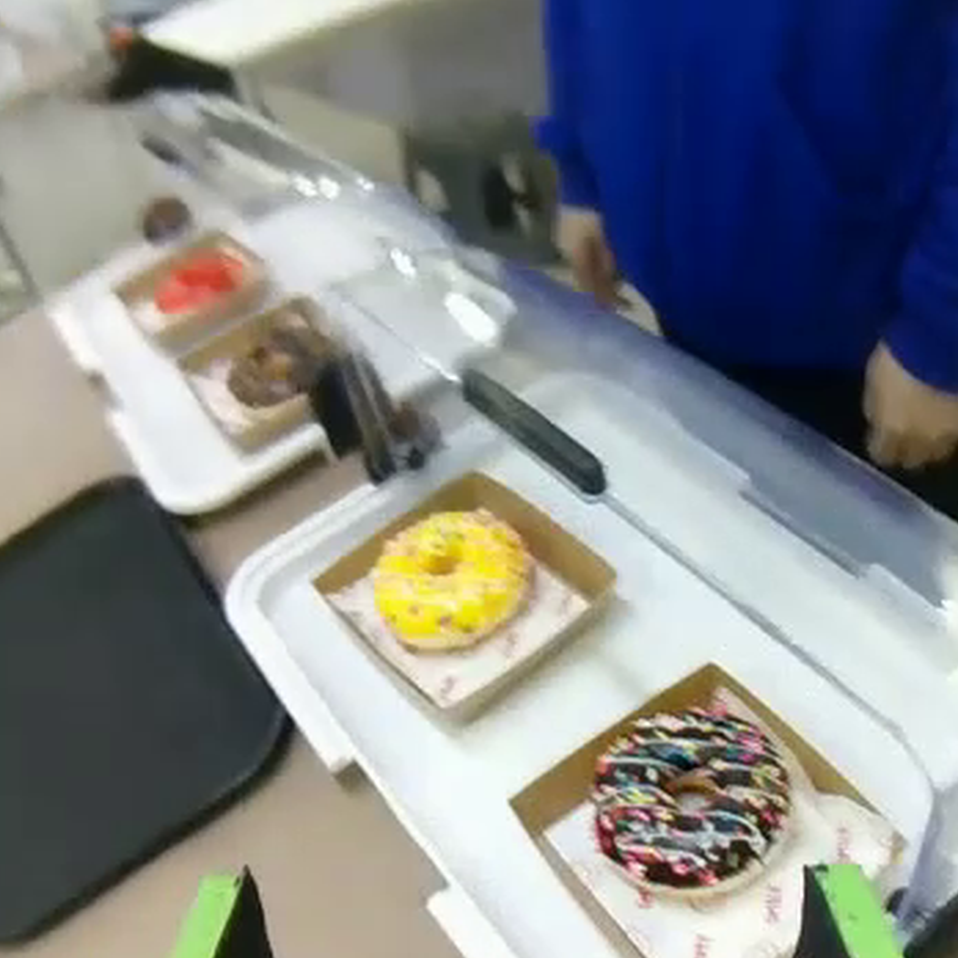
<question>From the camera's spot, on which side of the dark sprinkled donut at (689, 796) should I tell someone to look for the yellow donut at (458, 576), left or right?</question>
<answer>left</answer>
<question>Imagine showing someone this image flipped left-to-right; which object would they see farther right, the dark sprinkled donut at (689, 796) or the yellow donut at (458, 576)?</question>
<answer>the yellow donut</answer>
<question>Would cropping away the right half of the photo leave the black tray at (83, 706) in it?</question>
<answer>yes</answer>
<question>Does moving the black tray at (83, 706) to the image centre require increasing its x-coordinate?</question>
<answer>yes</answer>
